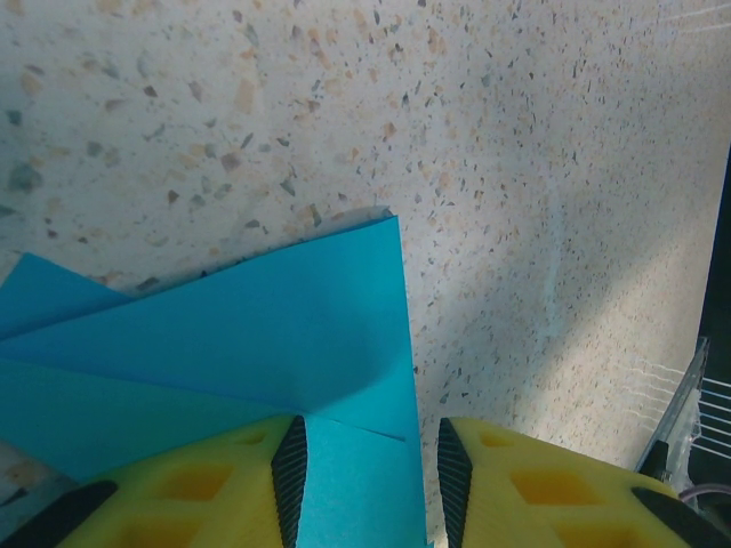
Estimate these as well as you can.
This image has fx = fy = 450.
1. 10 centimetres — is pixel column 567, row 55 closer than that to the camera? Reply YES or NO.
NO
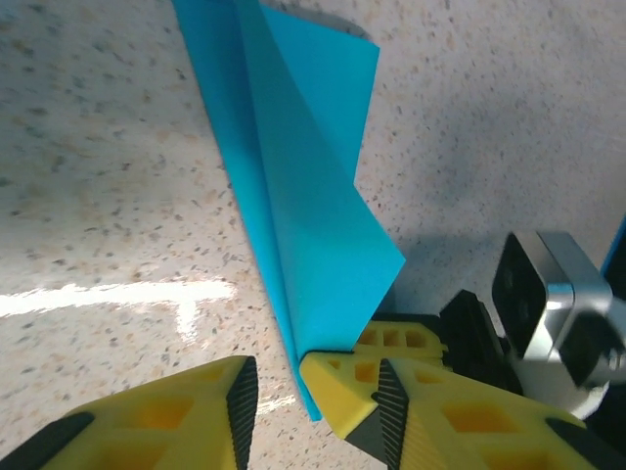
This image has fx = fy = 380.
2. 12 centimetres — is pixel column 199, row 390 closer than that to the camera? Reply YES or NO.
YES
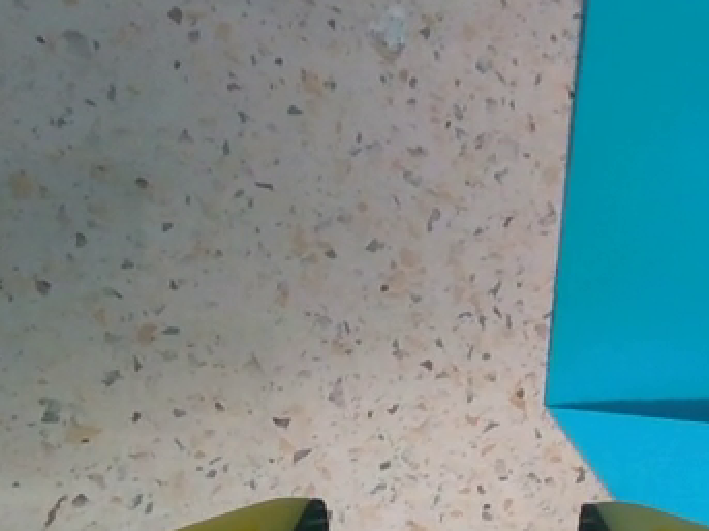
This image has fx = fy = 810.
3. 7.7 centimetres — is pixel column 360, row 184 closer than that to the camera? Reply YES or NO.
NO
